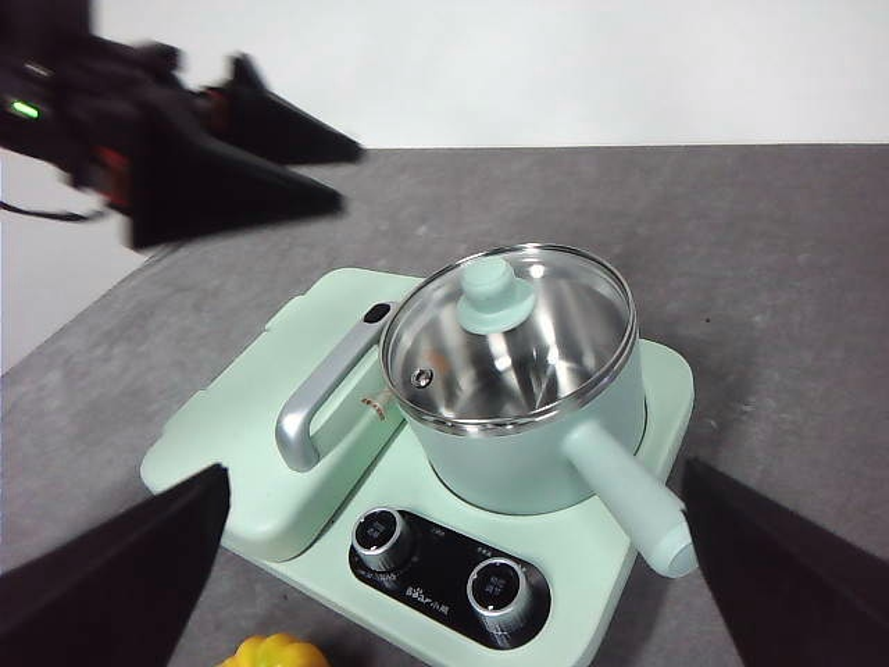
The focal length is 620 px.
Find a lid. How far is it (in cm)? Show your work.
Position in the image: (517, 334)
Endpoints: (389, 383), (628, 292)
Span in the image = sqrt((628 - 389)^2 + (383 - 292)^2) = 256 px
True span ≈ 15.3 cm
Distance from the camera = focal length * true span / span in the image = 620 * 15.3 / 256 = 37.1 cm
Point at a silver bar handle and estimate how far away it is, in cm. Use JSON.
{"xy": [300, 455], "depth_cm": 40.7}
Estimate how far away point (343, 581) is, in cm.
38.3
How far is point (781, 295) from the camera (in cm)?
52.8
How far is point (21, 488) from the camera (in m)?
0.627
